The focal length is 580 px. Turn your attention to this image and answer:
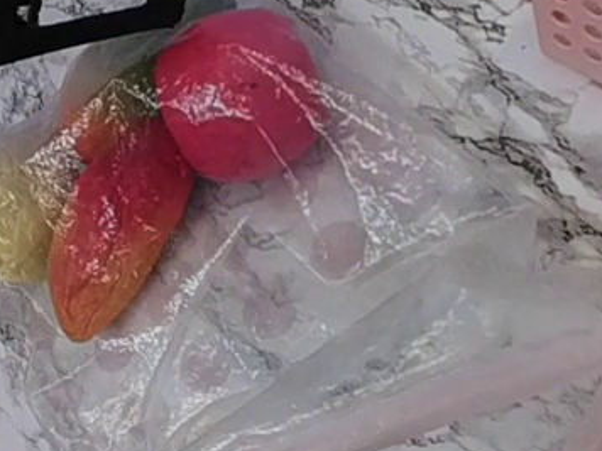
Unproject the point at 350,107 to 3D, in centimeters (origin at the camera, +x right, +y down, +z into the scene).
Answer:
(2.3, -5.7, 27.5)

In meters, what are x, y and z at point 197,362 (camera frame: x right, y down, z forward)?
(-0.048, 0.062, 0.260)

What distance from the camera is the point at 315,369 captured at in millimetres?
236

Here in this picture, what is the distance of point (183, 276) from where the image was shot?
0.916ft

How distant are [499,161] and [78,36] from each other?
0.577 feet

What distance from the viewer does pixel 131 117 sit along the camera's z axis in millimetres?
263

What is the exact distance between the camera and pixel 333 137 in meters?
0.273

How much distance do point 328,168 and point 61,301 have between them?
0.460 ft

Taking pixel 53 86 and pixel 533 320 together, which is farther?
pixel 53 86

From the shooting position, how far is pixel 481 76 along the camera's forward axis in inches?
9.96

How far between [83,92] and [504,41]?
20.5cm

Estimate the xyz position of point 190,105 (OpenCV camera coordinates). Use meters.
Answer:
(-0.044, -0.047, 0.223)

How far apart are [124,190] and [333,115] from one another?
10.5 centimetres

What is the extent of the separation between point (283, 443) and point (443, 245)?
0.104 m

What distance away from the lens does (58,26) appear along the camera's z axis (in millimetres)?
191

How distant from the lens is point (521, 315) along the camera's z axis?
21.0 cm

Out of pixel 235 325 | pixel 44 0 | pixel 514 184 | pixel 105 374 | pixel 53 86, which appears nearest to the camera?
pixel 514 184

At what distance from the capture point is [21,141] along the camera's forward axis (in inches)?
10.88

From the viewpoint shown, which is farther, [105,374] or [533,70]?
[105,374]

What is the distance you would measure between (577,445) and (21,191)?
266 millimetres

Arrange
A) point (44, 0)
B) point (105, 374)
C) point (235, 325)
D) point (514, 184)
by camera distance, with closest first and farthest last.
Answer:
point (514, 184) < point (235, 325) < point (105, 374) < point (44, 0)

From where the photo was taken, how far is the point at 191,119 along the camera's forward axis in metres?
0.224

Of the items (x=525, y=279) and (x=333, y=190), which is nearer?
(x=525, y=279)
